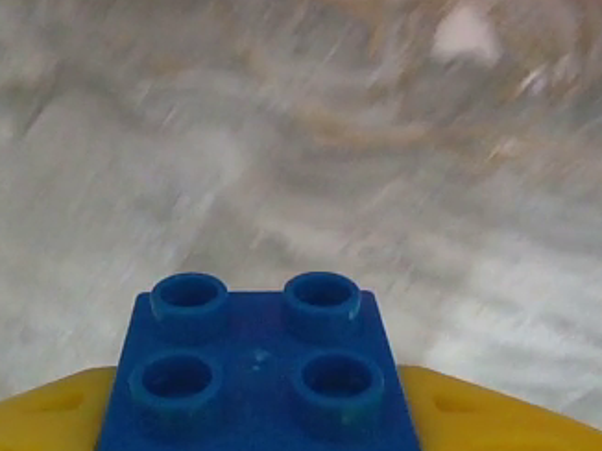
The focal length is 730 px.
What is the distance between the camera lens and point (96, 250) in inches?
7.93

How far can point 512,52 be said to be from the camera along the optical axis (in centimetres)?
22.6

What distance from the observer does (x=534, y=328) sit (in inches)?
9.50

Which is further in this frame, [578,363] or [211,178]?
[578,363]

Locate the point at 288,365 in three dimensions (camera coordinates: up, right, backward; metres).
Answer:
(-0.015, -0.001, -0.082)

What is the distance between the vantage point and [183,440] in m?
0.071

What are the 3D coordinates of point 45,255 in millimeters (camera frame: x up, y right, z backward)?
(-8, -71, -198)

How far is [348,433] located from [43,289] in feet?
0.482

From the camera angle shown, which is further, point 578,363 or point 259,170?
point 578,363

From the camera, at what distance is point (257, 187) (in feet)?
0.692

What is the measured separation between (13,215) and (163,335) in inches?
5.00

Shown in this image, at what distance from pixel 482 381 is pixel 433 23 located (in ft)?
0.370

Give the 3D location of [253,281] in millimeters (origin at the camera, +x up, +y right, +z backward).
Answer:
(-16, -14, -215)

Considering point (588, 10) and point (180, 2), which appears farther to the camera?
point (588, 10)

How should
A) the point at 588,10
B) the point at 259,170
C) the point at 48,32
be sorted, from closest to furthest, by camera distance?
1. the point at 48,32
2. the point at 259,170
3. the point at 588,10

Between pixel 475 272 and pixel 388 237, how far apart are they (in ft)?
0.102

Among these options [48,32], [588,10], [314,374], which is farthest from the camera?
[588,10]

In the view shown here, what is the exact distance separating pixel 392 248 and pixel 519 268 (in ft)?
0.143

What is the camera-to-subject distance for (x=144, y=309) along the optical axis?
9.1 centimetres

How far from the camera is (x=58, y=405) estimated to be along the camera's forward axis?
0.261ft

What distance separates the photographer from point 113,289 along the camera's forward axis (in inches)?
8.05

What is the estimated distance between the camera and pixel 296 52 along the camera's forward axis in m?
0.208

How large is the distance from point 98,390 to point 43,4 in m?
0.139
